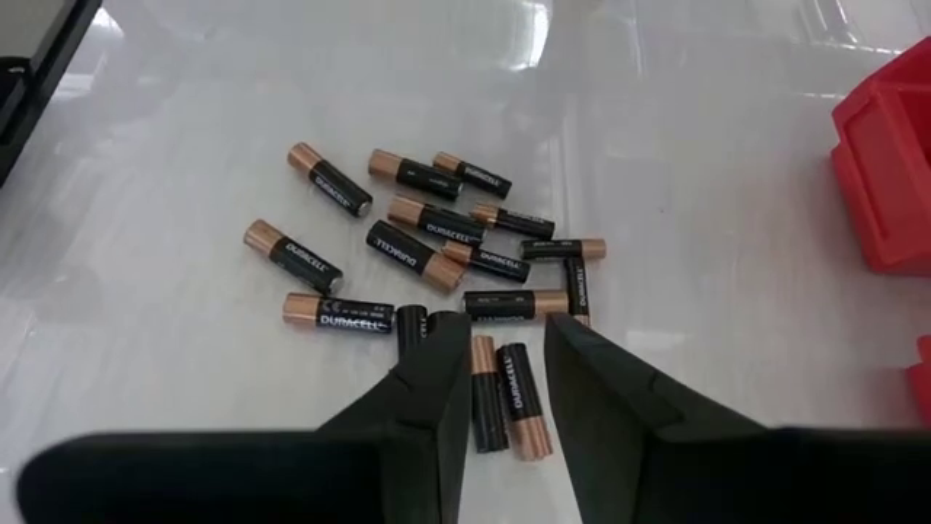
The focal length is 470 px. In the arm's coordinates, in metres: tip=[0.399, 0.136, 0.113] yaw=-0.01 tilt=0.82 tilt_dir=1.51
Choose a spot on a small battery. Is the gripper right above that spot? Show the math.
Small battery: pixel (296, 259)
Spot straight below the gripper: (472, 411)
Offset right in the picture ~ -0.082 m
Offset up in the picture ~ 0.062 m
Picture right, in the arm's axes = (cos(yaw), sin(yaw)) = (cos(-0.01), sin(-0.01)) = (1.000, -0.010)
Picture up, in the arm's axes = (-sin(yaw), cos(yaw)) = (0.010, 1.000)
Move = offset right * picture right + offset up * picture up = -0.082 * (1.000, -0.010) + 0.062 * (0.010, 1.000) = (-0.081, 0.063) m
Target = tip + move = (0.399, 0.136) + (-0.081, 0.063) = (0.318, 0.199) m
Length of the move = sqrt((-0.081)**2 + 0.063**2) = 0.103 m
Lined up (within 0.02 m)? 0.103 >= 0.02, so no
